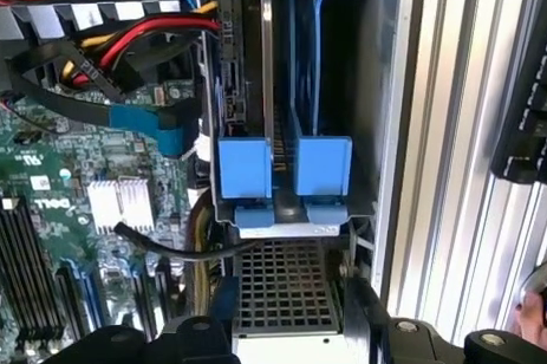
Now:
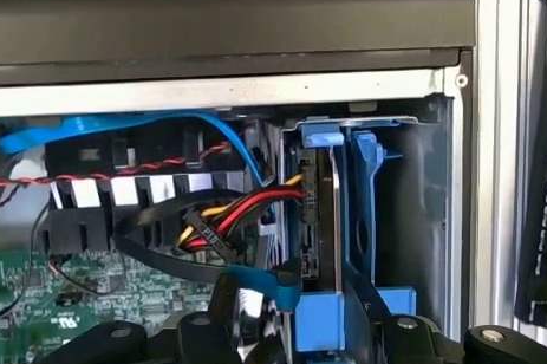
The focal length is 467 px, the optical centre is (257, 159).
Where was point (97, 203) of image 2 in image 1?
[19, 36]
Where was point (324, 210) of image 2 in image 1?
[250, 46]
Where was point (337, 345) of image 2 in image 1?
[263, 193]
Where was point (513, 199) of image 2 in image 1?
[511, 46]
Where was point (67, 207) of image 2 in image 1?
out of view
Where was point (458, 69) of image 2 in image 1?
out of view
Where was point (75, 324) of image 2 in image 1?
[39, 162]
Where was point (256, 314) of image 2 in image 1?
[208, 158]
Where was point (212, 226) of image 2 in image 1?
[91, 58]
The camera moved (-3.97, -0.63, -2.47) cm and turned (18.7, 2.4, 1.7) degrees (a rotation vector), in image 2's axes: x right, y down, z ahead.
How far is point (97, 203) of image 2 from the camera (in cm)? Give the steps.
In image 1: (19, 36)
Lens distortion: small
Corrected for the turn = (19, 36) rotated by (-18.7, -2.4, -1.7) degrees = (0, 198)
Shift in x = 0 - 97 = -97 px
Pixels from centre = 0 - 257 = -257 px
Depth = (focal length · move right - pixels from centre · move ahead) / shift = (467 · (-3.97) - (-257) · (-2.47)) / (-97) = (-1853.99 - 634.79) / (-97) = -2488.78 / (-97) = 25.7 cm
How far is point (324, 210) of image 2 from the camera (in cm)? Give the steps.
In image 1: (250, 46)
Lens distortion: small
Corrected for the turn = (250, 46) rotated by (-18.7, -2.4, -1.7) degrees = (230, 201)
Shift in x = 230 - 324 = -94 px
Pixels from centre = 230 - 257 = -27 px
Depth = (focal length · move right - pixels from centre · move ahead) / shift = (467 · (-3.97) - (-27) · (-2.47)) / (-94) = (-1853.99 - 66.69) / (-94) = -1920.68 / (-94) = 20.4 cm
